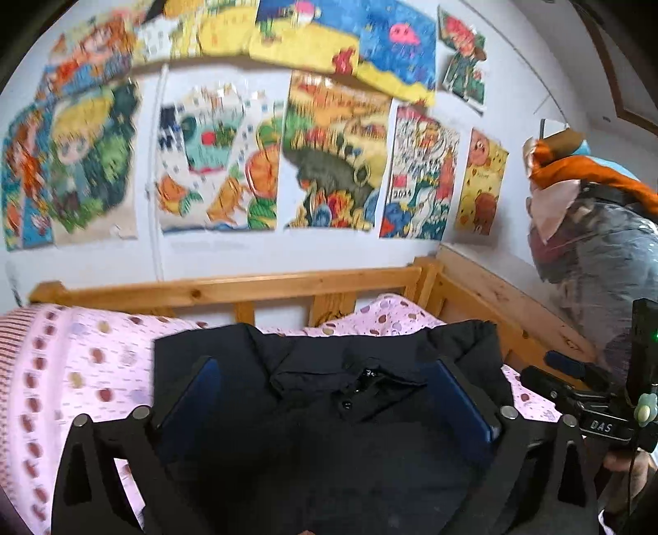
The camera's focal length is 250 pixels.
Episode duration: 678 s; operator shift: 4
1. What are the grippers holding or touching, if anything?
A black garment
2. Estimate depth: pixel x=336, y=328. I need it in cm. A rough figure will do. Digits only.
49
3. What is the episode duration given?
678 s
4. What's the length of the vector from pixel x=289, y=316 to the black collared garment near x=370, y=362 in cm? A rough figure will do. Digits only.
37
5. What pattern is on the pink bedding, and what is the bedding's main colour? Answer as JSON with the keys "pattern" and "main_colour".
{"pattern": "spots", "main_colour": "pink"}
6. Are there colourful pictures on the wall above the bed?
Yes, there are several.
